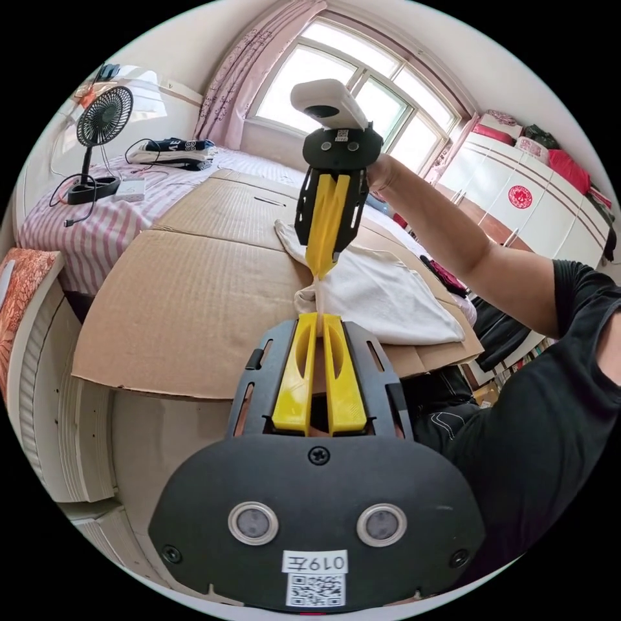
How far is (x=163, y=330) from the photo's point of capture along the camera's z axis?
8.41 inches

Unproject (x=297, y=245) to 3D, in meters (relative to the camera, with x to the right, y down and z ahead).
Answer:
(-0.052, -0.220, 0.540)

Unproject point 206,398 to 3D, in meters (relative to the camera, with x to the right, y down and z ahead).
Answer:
(-0.134, 0.103, 0.190)

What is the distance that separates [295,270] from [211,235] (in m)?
0.245

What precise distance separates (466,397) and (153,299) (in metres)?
0.936

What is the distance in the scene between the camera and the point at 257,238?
48.4 cm

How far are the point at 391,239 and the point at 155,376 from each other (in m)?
1.733

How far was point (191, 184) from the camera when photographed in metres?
0.635

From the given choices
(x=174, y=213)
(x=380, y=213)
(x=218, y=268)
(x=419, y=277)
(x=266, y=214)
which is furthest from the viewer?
(x=380, y=213)

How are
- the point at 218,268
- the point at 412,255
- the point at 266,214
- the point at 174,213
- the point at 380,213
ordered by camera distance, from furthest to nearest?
the point at 380,213 → the point at 412,255 → the point at 266,214 → the point at 174,213 → the point at 218,268

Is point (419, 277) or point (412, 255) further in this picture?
point (412, 255)

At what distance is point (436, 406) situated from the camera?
1.622 feet

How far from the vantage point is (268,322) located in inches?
12.33

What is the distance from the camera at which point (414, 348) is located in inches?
19.12

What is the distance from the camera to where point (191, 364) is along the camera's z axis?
208 mm

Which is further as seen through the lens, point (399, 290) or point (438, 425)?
point (399, 290)

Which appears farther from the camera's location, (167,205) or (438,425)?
(167,205)

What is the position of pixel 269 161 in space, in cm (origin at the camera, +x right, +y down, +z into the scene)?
(-71.0, -247.2, 222.9)

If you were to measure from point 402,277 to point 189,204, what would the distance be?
0.935 m

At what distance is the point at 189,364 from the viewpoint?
0.676 feet

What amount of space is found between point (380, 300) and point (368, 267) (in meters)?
0.194

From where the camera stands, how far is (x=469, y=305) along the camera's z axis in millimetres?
1541

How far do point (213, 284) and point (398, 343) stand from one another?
45.1 cm
